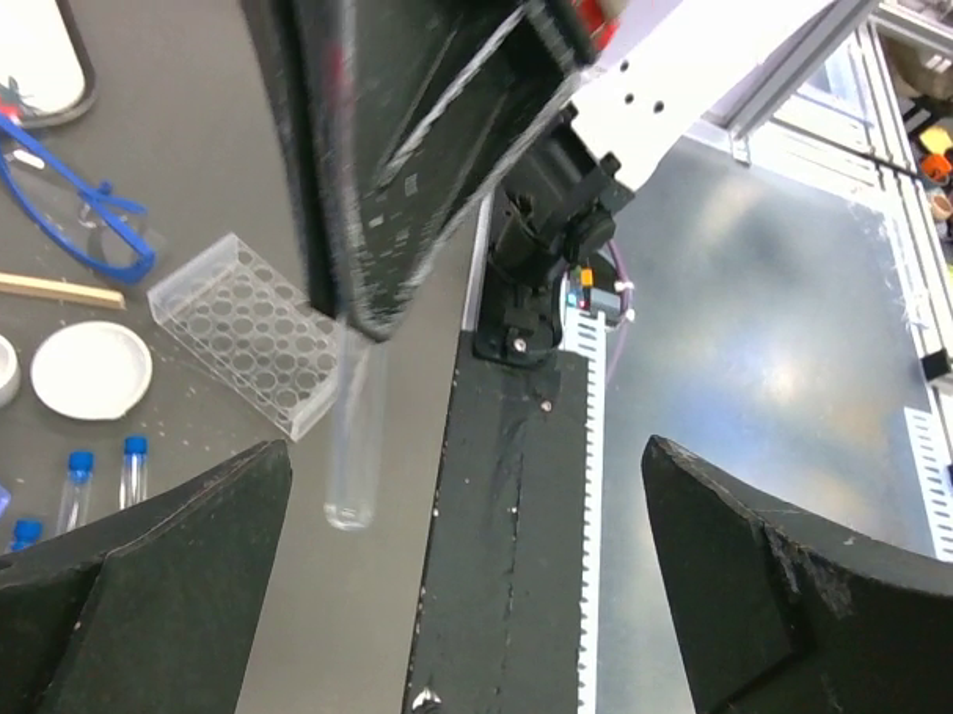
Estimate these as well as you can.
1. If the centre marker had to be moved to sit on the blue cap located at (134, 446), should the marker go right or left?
Left
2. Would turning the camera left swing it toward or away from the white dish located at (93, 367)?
Toward
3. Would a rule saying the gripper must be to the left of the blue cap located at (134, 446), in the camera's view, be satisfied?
No
